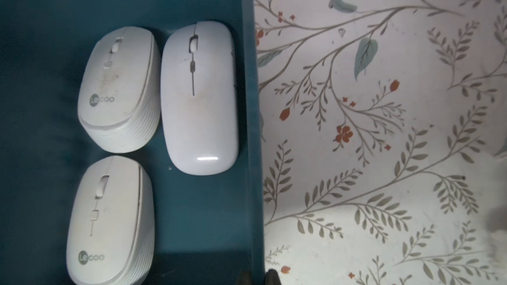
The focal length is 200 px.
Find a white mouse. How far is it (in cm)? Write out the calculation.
Pixel: (198, 90)
Edge pixels: (160, 100), (235, 96)
Span in the image = √((235 − 160)² + (100 − 96)²) = 75 px
Physical span ≈ 5.3 cm
Distance = focal length × physical span / span in the image = 200 × 5.3 / 75 = 14.1 cm
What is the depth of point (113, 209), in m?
0.138
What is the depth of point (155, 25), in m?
0.163
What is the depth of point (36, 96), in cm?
13.5
